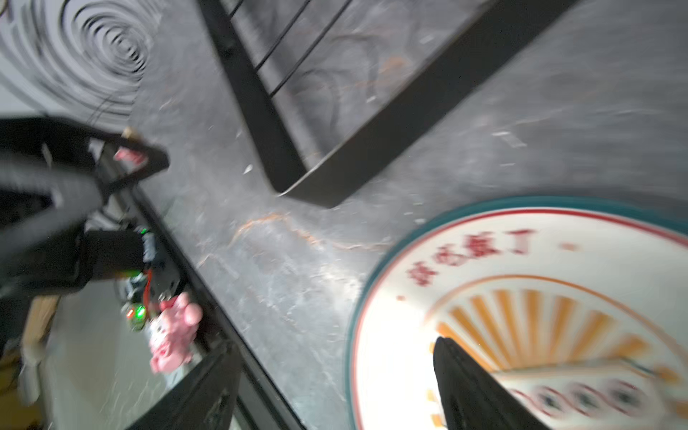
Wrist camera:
the plate near x=550, y=281 lateral offset from the gripper axis - 0.114 m to the right
forward gap from the fingertips along the tool axis to the plate near x=550, y=281 - 0.035 m
